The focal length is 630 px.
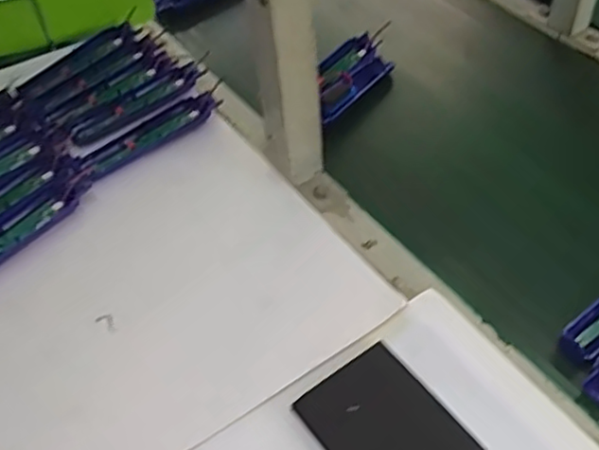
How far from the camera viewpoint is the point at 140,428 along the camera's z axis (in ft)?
1.59

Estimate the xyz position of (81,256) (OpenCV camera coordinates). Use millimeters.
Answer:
(-194, 28, 595)

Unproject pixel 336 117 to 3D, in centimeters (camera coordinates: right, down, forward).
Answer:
(4.4, -12.5, 74.0)

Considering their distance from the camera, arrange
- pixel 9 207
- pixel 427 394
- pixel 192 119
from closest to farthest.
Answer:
pixel 427 394 < pixel 9 207 < pixel 192 119

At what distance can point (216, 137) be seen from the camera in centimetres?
69.0

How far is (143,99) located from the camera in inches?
29.33

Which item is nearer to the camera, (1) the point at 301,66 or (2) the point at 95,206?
(1) the point at 301,66

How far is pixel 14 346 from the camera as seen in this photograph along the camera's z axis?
0.55 m

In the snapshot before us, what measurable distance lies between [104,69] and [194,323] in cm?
38.5

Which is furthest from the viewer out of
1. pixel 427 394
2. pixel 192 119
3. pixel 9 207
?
pixel 192 119

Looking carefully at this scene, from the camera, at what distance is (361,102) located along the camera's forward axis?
782mm

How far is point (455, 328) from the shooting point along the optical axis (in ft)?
1.72

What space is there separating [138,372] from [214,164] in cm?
23.0

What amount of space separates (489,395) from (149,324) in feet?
0.95

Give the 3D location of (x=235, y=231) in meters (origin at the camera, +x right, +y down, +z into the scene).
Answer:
(-0.058, 0.006, 0.595)

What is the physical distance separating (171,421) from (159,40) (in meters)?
0.51

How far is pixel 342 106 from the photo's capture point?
2.430 ft

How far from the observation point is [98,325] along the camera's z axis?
0.55 m

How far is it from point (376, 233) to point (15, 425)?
0.34 meters

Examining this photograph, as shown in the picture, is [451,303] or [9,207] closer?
[451,303]

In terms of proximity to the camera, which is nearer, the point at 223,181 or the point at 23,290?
the point at 23,290

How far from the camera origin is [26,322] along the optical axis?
1.827ft

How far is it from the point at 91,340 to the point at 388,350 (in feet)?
0.81
